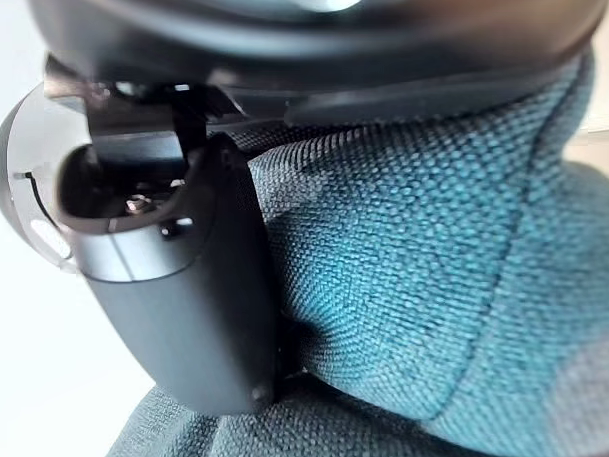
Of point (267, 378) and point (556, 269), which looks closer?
point (556, 269)

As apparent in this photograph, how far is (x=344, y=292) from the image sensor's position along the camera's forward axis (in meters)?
0.063

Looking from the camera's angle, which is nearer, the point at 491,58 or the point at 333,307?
the point at 491,58

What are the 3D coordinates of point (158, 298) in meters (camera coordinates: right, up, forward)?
(-0.028, -0.013, 0.057)

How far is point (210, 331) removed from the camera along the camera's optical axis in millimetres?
63

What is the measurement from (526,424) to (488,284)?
1.03 inches

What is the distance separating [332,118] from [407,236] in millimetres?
27

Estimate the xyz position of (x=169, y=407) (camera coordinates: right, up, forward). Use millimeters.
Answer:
(-43, -58, 96)

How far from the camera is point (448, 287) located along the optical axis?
0.183 ft

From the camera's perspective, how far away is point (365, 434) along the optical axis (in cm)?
6.6

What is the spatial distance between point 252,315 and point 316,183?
33 millimetres

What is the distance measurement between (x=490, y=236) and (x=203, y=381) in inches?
2.63

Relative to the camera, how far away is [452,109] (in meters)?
0.053

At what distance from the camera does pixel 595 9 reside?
0.135 feet

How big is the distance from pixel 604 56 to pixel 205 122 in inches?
15.85

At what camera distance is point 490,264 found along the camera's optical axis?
0.175ft

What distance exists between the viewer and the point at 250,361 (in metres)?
0.069

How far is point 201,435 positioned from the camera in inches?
3.26

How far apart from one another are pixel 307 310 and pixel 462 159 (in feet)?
0.146

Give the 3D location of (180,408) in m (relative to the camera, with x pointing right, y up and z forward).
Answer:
(-0.038, -0.056, 0.093)

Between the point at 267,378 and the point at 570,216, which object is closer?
the point at 570,216
